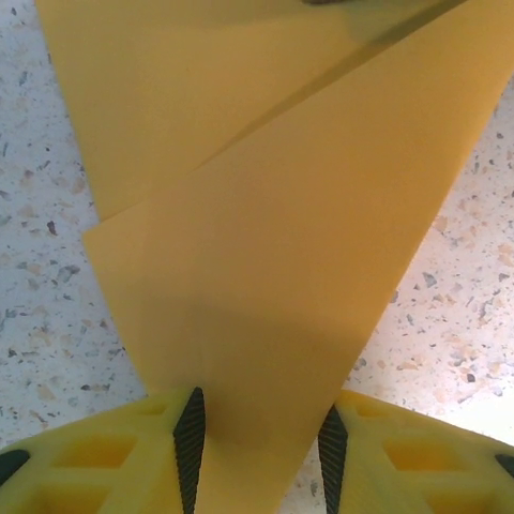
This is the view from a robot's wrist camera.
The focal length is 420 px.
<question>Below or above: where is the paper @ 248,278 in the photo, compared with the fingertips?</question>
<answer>above</answer>
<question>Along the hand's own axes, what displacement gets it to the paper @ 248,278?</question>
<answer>0.003m left; 0.024m up; 0.017m forward</answer>
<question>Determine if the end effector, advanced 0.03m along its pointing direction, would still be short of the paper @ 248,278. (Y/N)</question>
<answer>N</answer>
